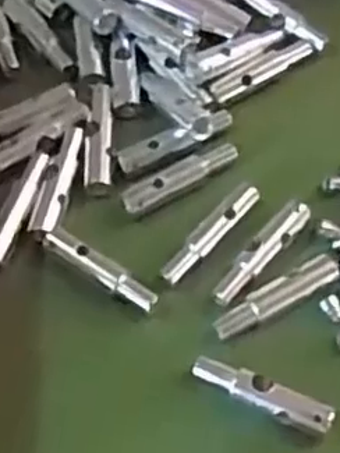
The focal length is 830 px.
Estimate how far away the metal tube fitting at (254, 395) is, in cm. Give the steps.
Edges: (193, 364), (331, 426)
Physical size ≈ 5.4 cm
Size in pixels = √((331 − 193)² + (426 − 364)²) = 151 px
Depth = focal length × physical size / size in pixels = 830 × 5.4 / 151 = 29.7 cm
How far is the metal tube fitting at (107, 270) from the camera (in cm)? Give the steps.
Edges: (46, 232), (154, 307)
Physical size ≈ 5.1 cm
Size in pixels = √((154 − 46)² + (307 − 232)²) = 131 px
Depth = focal length × physical size / size in pixels = 830 × 5.1 / 131 = 32.3 cm
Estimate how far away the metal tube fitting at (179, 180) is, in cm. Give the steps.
Edges: (123, 207), (238, 150)
Physical size ≈ 5.3 cm
Size in pixels = √((238 − 123)² + (207 − 150)²) = 128 px
Depth = focal length × physical size / size in pixels = 830 × 5.3 / 128 = 34.4 cm
